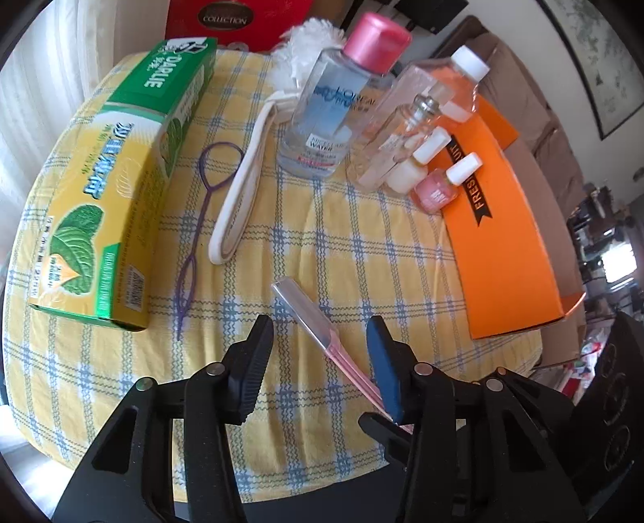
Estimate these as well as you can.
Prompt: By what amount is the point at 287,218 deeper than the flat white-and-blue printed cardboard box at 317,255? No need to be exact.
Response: not found

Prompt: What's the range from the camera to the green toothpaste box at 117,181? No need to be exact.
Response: approx. 3 inches

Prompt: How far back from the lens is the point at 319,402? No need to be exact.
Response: approx. 5 inches

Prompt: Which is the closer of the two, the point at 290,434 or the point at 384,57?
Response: the point at 384,57

